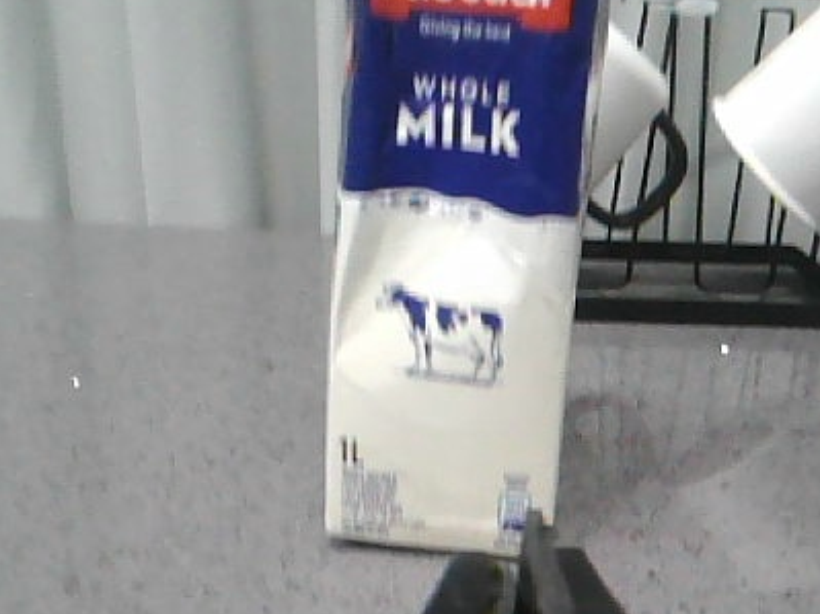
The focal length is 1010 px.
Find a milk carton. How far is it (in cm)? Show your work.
Pixel: (455, 270)
Endpoints: (335, 238), (581, 249)
Apparent span = sqrt((581 - 335)**2 + (249 - 238)**2) = 246 px
Physical span ~ 7.2 cm
Distance from the camera = focal length * physical span / apparent span = 1010 * 7.2 / 246 = 29.6 cm
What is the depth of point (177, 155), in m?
0.694
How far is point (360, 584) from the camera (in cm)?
31.4
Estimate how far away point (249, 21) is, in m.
0.672
